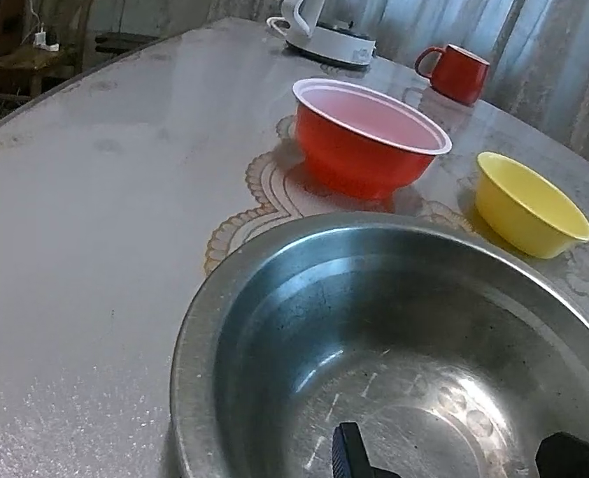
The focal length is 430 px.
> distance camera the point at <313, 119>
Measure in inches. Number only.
10.2
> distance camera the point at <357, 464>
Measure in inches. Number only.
3.6
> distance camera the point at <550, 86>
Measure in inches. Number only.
61.4
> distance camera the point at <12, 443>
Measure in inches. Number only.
4.3
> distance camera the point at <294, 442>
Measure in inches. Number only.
5.3
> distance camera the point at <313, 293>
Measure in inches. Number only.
6.1
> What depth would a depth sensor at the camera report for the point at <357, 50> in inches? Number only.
23.2
